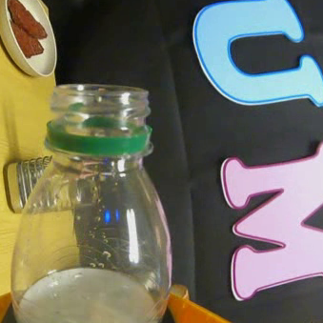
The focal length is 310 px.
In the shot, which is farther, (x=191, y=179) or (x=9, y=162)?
(x=191, y=179)

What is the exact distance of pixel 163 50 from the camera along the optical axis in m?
0.670

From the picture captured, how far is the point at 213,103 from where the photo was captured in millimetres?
661

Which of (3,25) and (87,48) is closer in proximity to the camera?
(3,25)

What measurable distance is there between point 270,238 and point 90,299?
635 millimetres

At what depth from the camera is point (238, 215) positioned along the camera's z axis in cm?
65.0

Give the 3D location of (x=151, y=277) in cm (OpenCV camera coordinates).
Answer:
(-0.2, 4.5, 9.9)

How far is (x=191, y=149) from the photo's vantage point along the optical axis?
0.657 m

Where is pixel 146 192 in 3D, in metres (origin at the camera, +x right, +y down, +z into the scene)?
(-0.005, 0.012, 0.101)

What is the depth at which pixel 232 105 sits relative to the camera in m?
0.660

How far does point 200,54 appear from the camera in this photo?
0.665m

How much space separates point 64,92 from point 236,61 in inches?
25.78

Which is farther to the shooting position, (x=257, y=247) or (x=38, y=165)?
(x=257, y=247)

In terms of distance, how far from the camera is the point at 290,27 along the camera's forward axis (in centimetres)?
66.7

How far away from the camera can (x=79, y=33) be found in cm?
68.5

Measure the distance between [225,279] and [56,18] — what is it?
84.4 centimetres

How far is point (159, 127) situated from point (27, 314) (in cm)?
58.9
